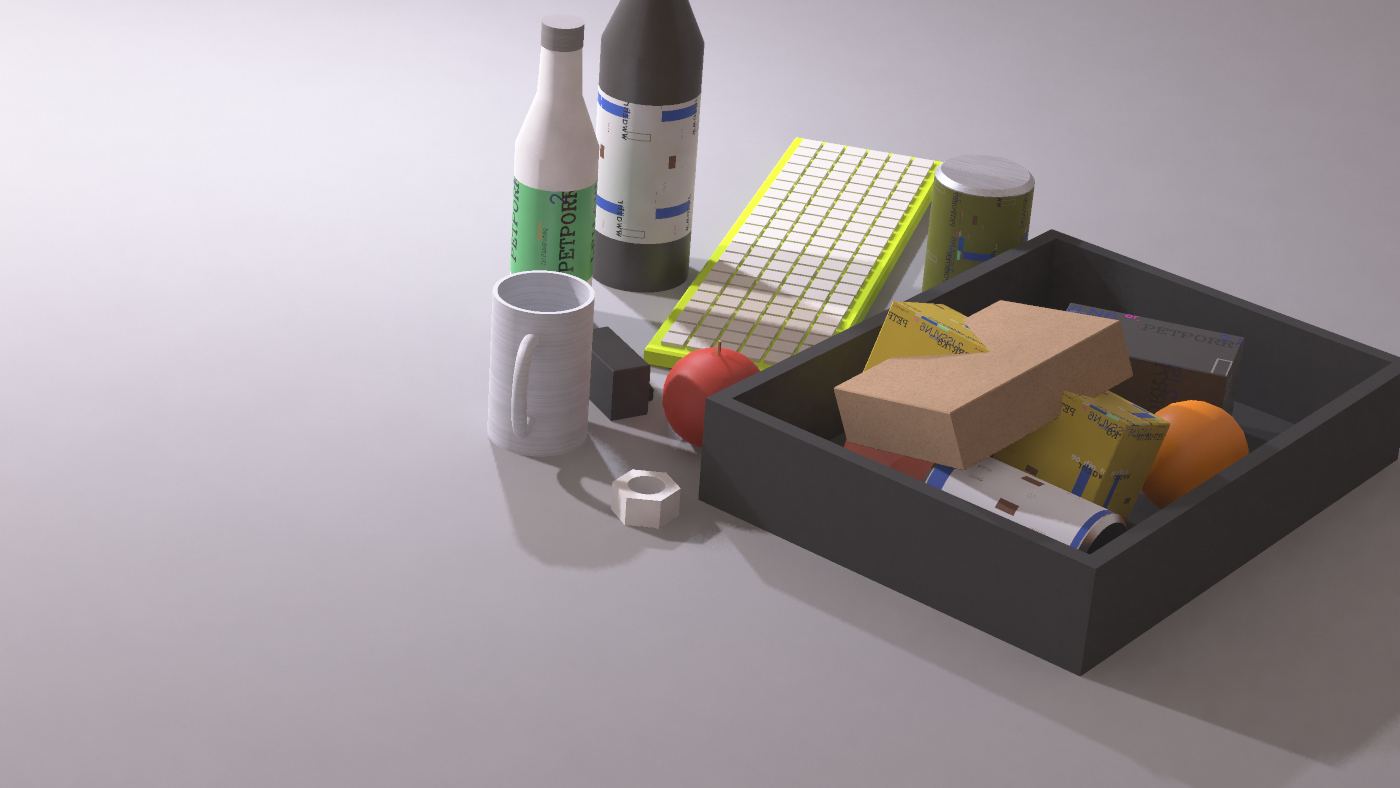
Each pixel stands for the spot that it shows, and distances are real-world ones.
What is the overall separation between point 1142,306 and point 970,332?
0.26m

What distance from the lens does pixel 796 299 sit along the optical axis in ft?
7.28

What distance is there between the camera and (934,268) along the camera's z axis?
223.3 centimetres

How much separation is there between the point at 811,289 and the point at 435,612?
52.2 centimetres

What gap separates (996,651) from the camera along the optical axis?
1.83 metres

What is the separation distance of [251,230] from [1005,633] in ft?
2.49

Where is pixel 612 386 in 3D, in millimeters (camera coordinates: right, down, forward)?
(-60, -5, 2051)

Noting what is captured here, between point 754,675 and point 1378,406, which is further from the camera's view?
point 1378,406

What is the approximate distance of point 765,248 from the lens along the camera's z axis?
7.536ft

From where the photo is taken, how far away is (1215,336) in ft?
6.81

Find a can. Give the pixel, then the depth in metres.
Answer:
(975,214), 2.194 metres

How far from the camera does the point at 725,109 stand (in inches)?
102.14

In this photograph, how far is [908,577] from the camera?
1874 millimetres

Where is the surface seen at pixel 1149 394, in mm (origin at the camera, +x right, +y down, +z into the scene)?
(306, 0, 2046)

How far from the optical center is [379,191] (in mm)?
2388

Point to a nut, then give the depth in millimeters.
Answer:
[645,498], 1928 millimeters

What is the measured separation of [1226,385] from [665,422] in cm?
38.1

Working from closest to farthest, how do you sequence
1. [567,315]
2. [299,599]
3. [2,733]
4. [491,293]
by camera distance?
1. [2,733]
2. [299,599]
3. [567,315]
4. [491,293]

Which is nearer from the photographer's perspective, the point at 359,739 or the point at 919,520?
the point at 359,739
